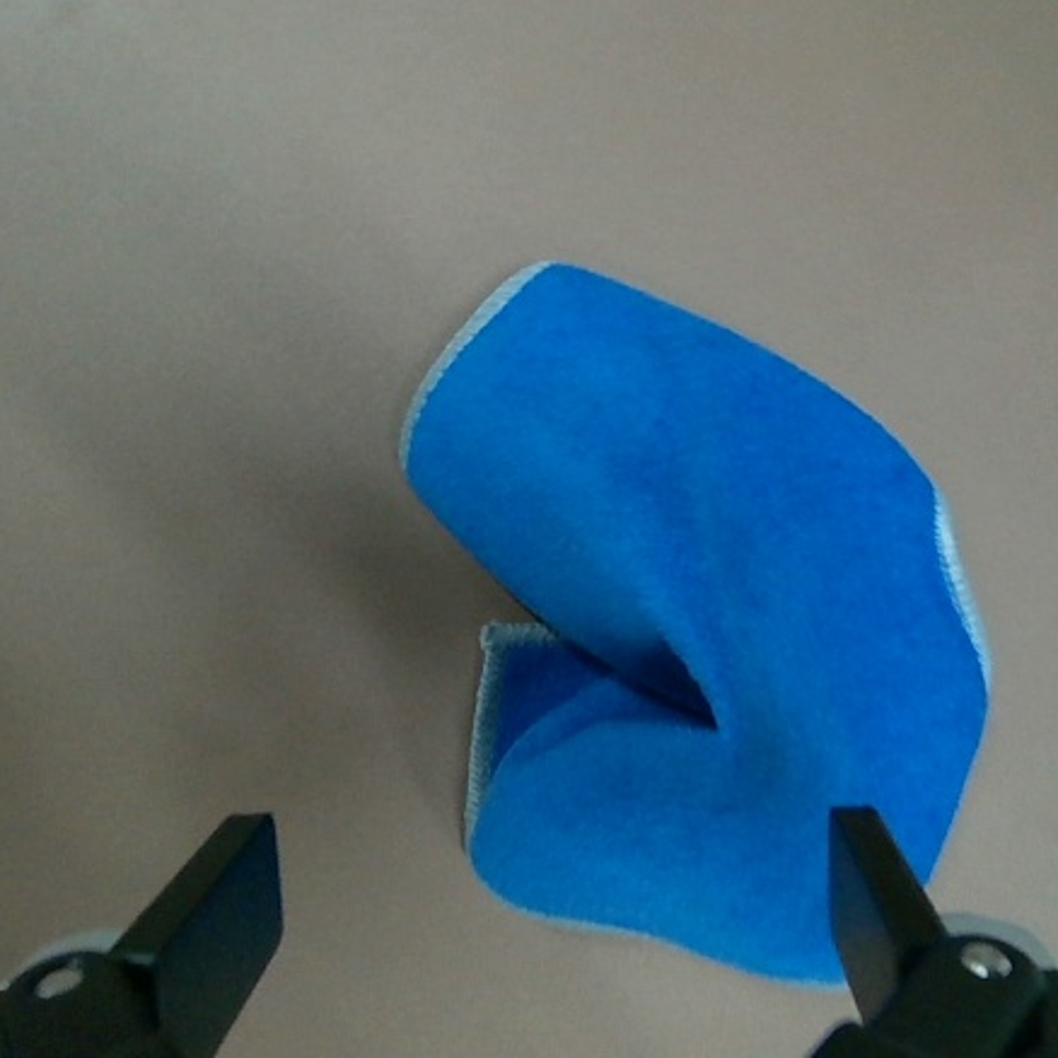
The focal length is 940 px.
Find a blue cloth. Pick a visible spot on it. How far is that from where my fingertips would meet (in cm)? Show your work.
Where the fingertips would meet: at (557, 822), depth ≈ 16.4 cm
Blue cloth: at (754, 653), depth ≈ 22.4 cm
Ahead = object depth - fingertip depth = 22.4 - 16.4 = 6.0 cm
Right of the fingertips ≈ 4.3 cm
Down from the fingertips ≈ -1.9 cm
Total distance = sqrt(ahead^2 + right^2 + down^2) = sqrt(6.0^2 + 4.3^2 + (-1.9)^2) = 7.6 cm
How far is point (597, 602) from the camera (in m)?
0.222
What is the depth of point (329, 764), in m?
0.249
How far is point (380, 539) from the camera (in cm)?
25.3
